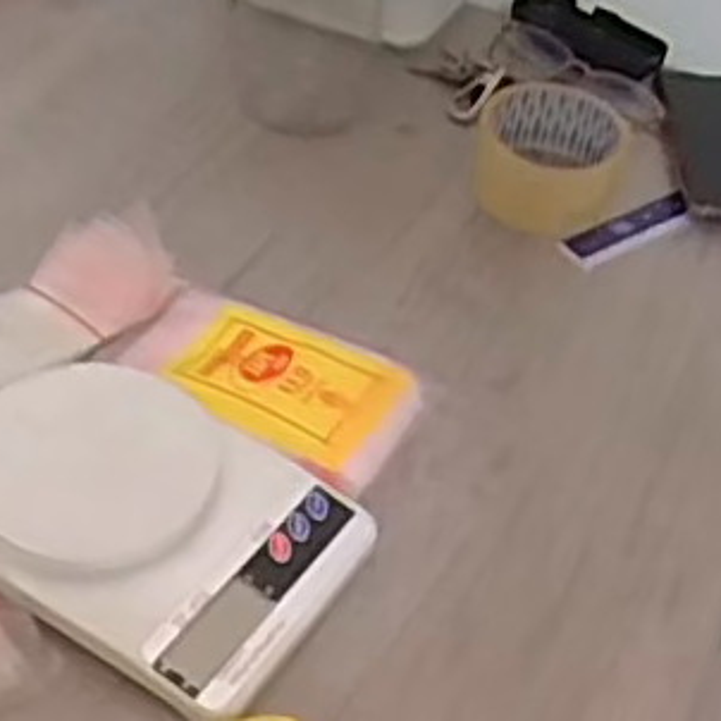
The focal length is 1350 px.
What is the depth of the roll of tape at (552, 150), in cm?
80.6
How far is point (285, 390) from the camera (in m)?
0.666
